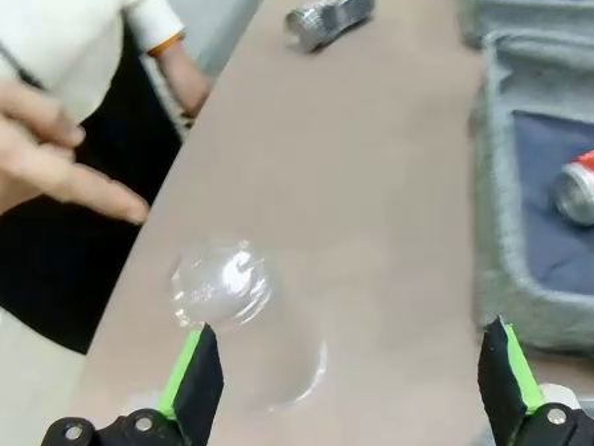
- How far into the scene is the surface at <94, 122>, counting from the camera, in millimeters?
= 475
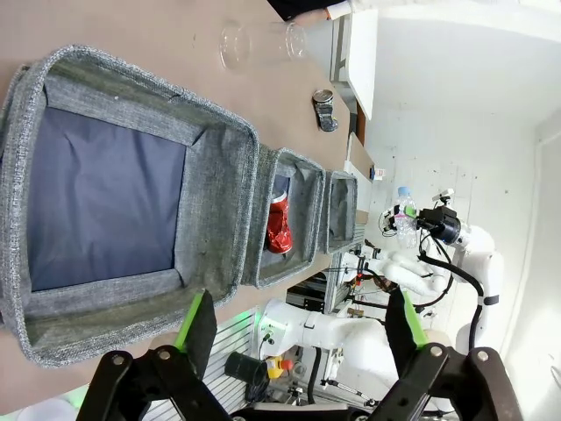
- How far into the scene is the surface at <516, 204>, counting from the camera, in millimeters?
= 2973
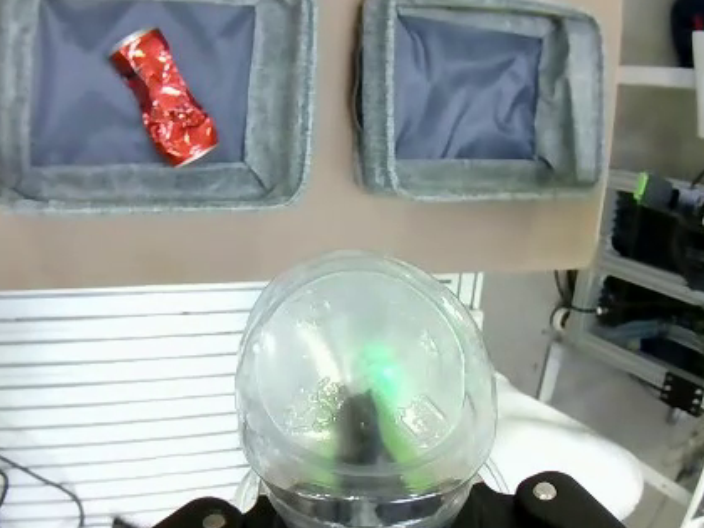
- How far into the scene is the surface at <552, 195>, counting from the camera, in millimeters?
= 662
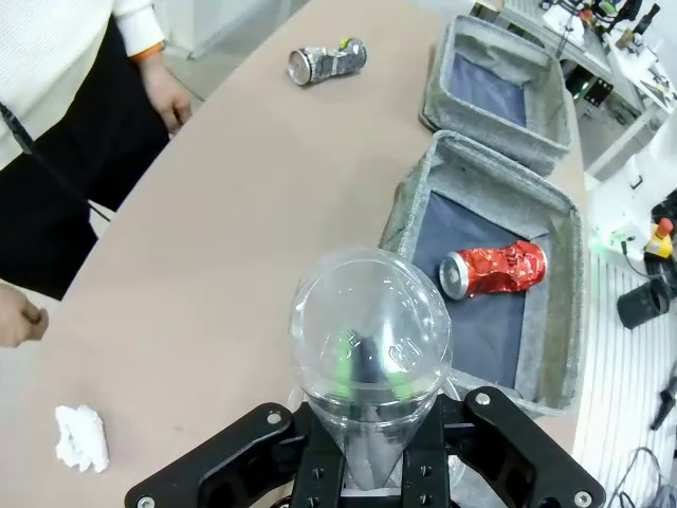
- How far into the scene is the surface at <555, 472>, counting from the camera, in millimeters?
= 75
